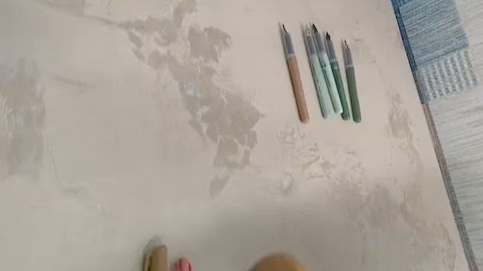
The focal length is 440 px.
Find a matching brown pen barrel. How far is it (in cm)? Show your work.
Pixel: (292, 64)
Opposite edges: (283, 25), (305, 122)
Size in pixels = sqrt((305 - 283)^2 + (122 - 25)^2) = 99 px
Actual size: about 12.3 cm
Depth = focal length * actual size / size in pixels = 440 * 12.3 / 99 = 54.7 cm
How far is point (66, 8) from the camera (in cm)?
36.0
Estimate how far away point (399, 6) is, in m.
0.93
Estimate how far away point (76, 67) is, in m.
0.35
